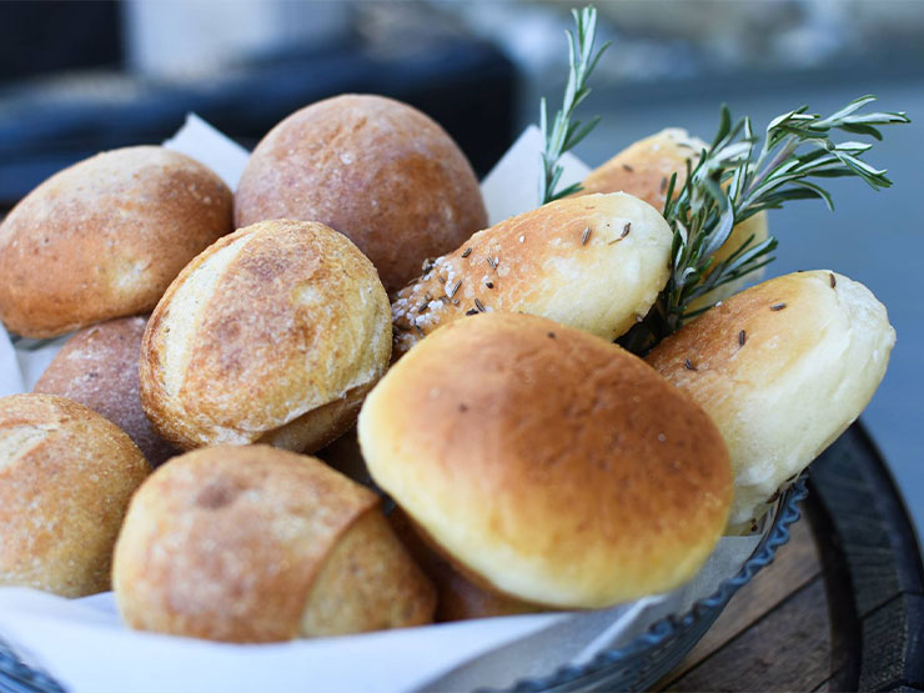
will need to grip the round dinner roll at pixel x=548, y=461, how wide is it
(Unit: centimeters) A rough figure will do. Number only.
8
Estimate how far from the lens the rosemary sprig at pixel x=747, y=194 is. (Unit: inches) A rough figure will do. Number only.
16
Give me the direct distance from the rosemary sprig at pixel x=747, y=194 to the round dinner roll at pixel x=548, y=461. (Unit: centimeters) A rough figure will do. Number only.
13
